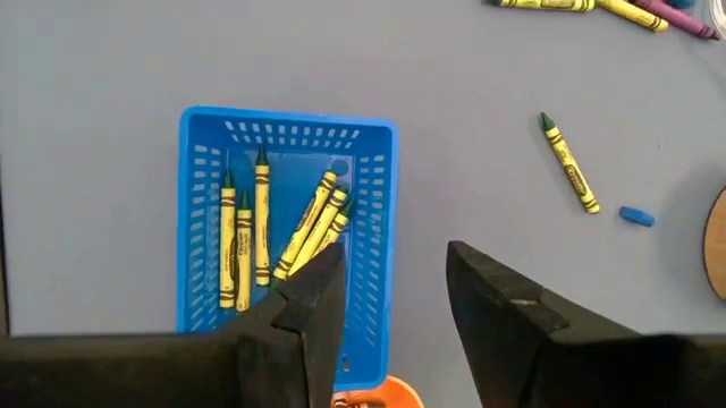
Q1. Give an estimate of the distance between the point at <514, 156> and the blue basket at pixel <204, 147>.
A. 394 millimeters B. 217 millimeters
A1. B.

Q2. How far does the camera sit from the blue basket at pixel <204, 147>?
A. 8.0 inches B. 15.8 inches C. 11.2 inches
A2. A.

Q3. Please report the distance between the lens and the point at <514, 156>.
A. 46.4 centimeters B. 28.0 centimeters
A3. B.

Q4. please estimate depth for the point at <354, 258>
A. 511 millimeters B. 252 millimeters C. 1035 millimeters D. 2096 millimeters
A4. B.

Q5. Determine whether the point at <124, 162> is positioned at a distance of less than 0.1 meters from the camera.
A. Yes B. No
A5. B.

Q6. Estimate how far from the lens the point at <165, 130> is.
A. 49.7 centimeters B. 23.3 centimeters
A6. B.

